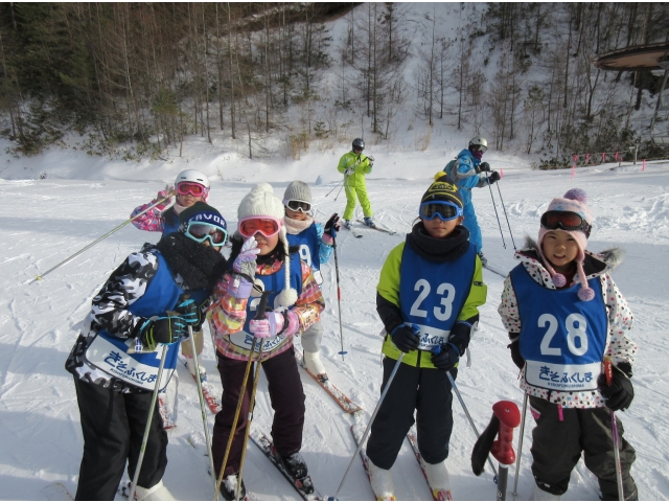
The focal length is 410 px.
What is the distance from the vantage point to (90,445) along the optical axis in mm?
1989

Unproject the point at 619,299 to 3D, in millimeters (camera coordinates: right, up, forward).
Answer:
(1433, -244, 2043)

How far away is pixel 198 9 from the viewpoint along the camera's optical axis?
22.8 meters

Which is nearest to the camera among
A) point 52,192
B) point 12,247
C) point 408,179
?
point 12,247

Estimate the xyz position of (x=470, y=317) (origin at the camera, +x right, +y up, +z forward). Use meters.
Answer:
(0.73, -0.36, 2.19)

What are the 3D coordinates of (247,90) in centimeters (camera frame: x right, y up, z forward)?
(-493, 907, 2295)

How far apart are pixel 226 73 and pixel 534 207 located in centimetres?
2039

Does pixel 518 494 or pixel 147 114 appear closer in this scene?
pixel 518 494

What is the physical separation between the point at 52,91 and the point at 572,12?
31.9m

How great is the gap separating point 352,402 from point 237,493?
1295 millimetres

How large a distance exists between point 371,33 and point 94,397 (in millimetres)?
29141

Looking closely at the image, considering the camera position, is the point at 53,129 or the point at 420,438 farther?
the point at 53,129

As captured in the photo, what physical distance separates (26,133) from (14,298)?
23.7m

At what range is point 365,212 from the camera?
866 centimetres

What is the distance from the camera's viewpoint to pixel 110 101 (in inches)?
910

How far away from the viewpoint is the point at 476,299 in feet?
7.13

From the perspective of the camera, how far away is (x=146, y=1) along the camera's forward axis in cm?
2425

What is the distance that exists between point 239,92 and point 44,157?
455 inches

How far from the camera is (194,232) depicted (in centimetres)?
214

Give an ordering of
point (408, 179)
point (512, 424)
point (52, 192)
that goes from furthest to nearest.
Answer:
point (408, 179), point (52, 192), point (512, 424)

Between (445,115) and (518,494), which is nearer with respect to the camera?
(518,494)

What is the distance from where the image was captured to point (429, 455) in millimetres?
2410

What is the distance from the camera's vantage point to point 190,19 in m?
22.9
